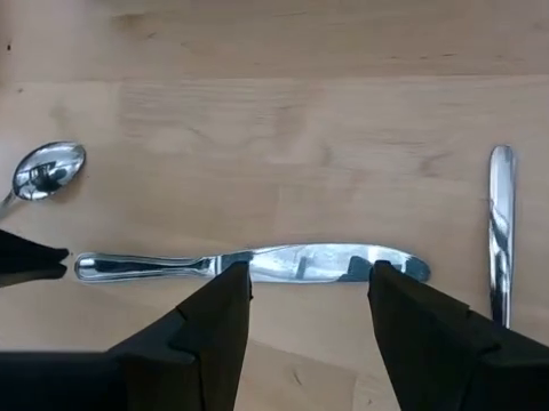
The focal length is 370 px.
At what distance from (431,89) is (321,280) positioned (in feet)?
0.333

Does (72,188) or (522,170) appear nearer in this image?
(522,170)

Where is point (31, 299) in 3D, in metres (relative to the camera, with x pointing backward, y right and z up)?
(-0.266, -0.177, -0.069)

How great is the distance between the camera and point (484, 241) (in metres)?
0.152

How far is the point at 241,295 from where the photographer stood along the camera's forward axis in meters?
0.085

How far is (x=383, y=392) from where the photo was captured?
6.36 inches

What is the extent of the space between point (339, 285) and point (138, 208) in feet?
0.439

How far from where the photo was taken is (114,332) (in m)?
0.229

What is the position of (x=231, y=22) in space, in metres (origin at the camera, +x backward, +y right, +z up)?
(-0.217, -0.025, 0.108)

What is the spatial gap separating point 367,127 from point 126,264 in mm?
163

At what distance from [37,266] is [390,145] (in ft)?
0.679

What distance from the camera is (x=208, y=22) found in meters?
0.224

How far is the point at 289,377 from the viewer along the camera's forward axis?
7.07 inches

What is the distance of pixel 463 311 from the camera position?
7.3 cm

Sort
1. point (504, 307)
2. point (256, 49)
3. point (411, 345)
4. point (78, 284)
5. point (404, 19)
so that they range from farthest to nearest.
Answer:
point (78, 284) > point (256, 49) > point (404, 19) > point (504, 307) > point (411, 345)

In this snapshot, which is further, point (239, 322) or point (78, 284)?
point (78, 284)

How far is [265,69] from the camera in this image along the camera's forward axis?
0.204 metres

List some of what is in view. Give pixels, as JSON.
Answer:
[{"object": "table knife", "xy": [251, 265]}]
